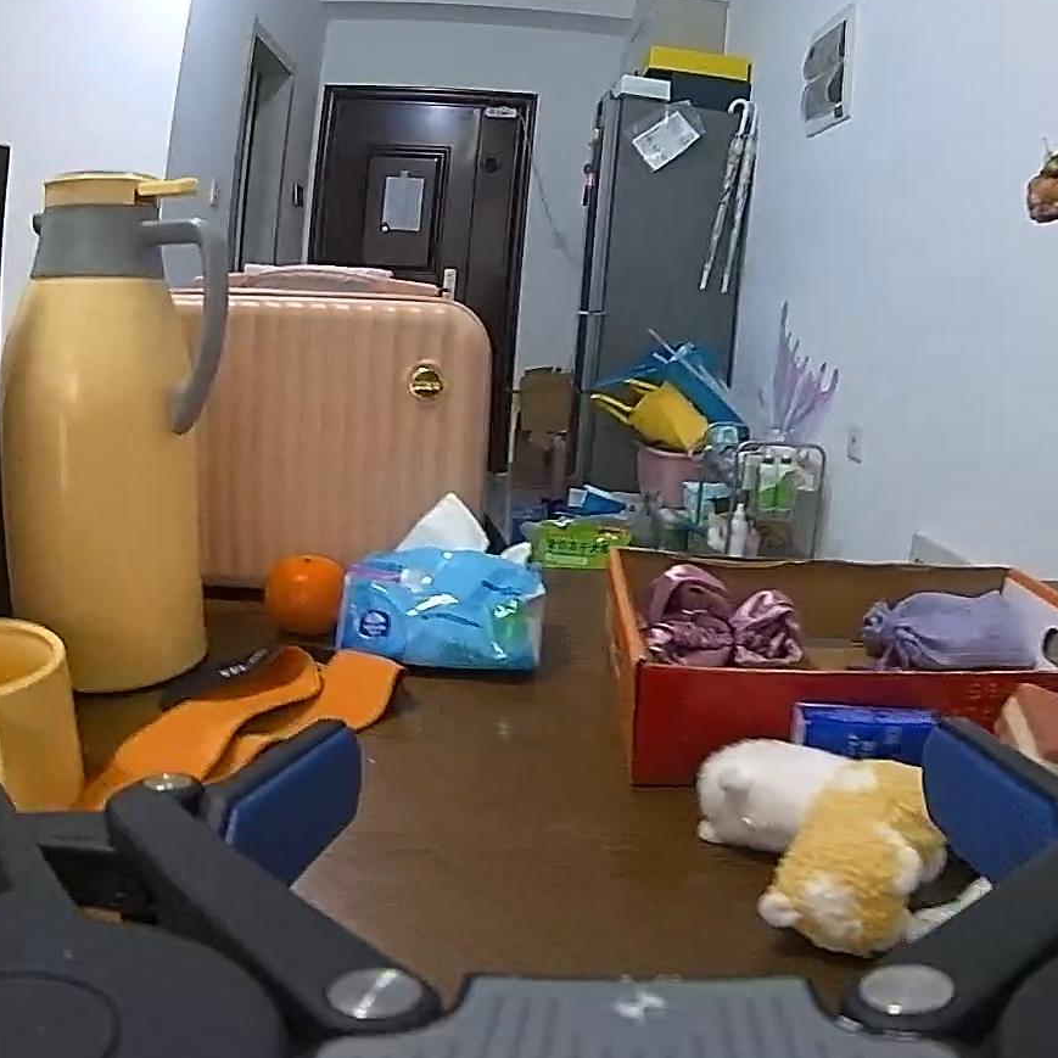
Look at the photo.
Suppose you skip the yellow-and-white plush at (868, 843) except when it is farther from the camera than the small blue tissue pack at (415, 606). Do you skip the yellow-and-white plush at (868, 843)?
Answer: yes
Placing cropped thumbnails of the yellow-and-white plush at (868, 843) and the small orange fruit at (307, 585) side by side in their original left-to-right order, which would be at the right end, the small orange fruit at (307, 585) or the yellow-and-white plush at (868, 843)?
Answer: the yellow-and-white plush
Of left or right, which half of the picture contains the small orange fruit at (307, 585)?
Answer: left
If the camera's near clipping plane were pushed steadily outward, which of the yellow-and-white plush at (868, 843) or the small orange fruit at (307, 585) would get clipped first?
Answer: the yellow-and-white plush
